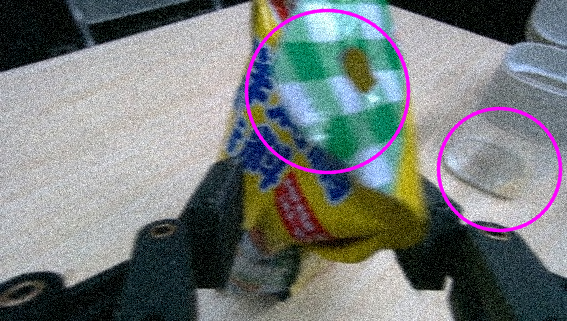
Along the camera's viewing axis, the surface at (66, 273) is 20 cm out.
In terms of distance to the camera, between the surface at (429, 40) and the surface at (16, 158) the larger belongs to the surface at (429, 40).
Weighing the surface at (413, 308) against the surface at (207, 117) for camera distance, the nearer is the surface at (413, 308).
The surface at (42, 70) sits 36 cm from the camera.
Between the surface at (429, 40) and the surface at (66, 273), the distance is 55 cm.
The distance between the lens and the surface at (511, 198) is 26 cm.
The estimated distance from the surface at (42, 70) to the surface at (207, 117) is 24 cm.
